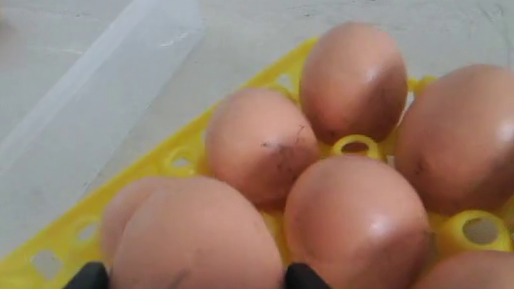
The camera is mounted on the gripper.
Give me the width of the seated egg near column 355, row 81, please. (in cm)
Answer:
3.9 centimeters
